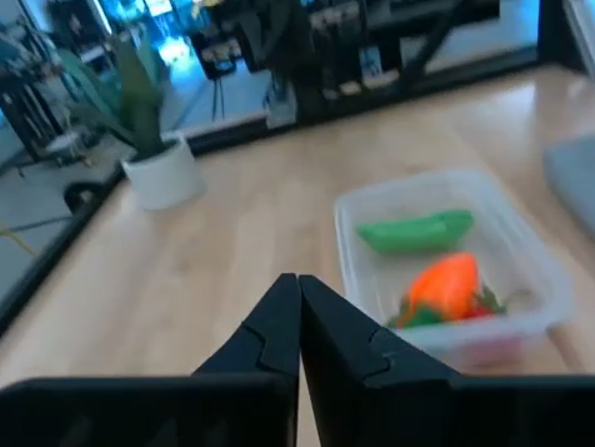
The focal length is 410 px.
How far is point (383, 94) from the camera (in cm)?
63.4
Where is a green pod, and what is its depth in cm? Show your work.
Pixel: (431, 233)
Edges: (366, 243), (472, 226)
Size in the image = sqrt((472 - 366)^2 + (243 - 226)^2) = 107 px
Real size ≈ 8.6 cm
Depth = focal length * real size / size in the image = 410 * 8.6 / 107 = 33.0 cm
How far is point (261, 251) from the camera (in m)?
0.418
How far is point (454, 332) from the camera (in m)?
0.222
